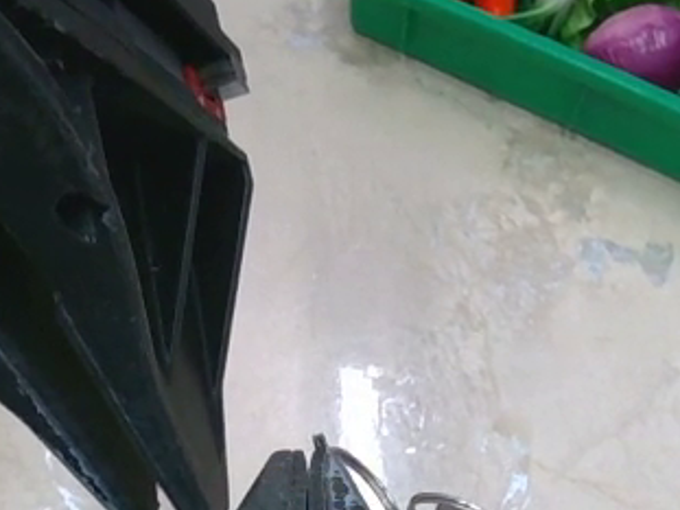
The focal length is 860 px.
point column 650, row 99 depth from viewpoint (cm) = 51
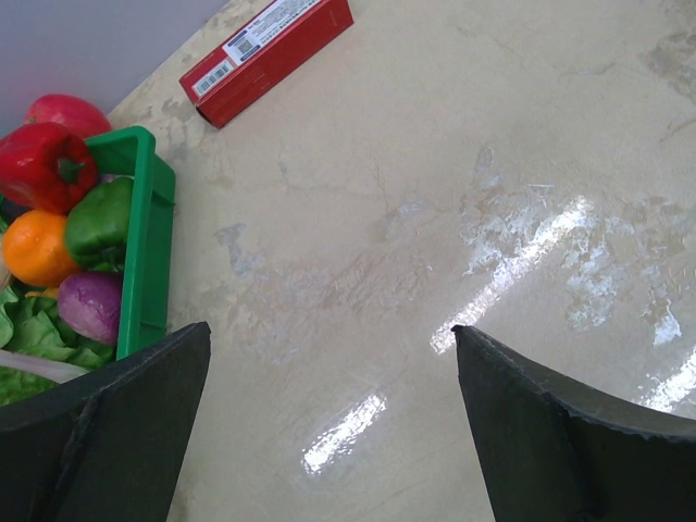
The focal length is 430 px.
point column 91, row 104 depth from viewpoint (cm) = 46
